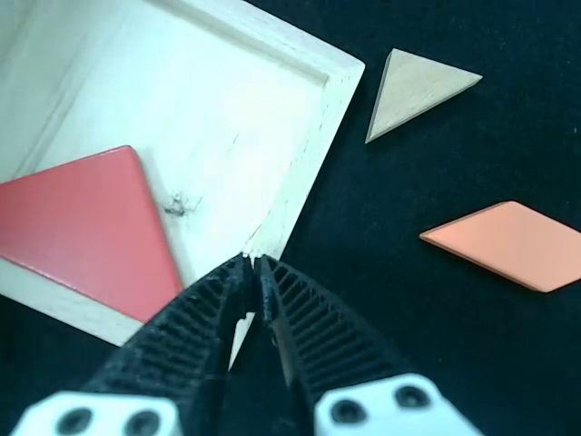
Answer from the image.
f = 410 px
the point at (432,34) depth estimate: 0.160 m.
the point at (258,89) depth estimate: 0.154 m.
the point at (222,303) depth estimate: 0.106 m.
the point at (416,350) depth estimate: 0.152 m.
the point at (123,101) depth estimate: 0.149 m.
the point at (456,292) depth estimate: 0.155 m.
